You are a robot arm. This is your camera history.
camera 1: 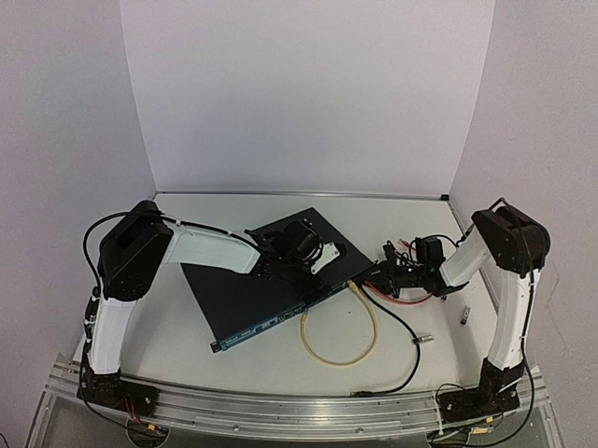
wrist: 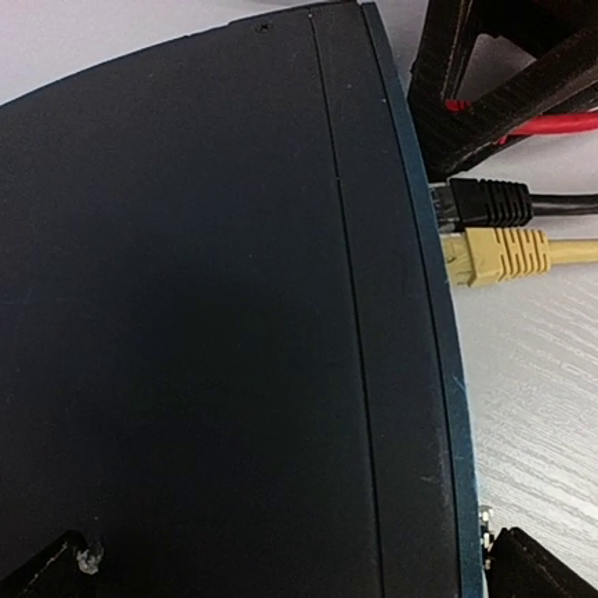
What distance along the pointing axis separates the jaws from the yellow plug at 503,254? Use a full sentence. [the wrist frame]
Along the tool axis, the yellow plug at 503,254 sits beyond the tool tip by 56 millimetres.
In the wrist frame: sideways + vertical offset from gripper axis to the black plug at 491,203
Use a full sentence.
To line the gripper up with the black plug at 491,203, it should move 56 millimetres right and 66 millimetres up.
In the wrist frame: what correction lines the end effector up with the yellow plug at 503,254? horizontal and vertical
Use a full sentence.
Getting the TCP in line with the yellow plug at 503,254 takes 58 millimetres right and 53 millimetres up.
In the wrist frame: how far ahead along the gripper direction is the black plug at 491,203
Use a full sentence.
The gripper's remaining advance to be level with the black plug at 491,203 is 64 millimetres.
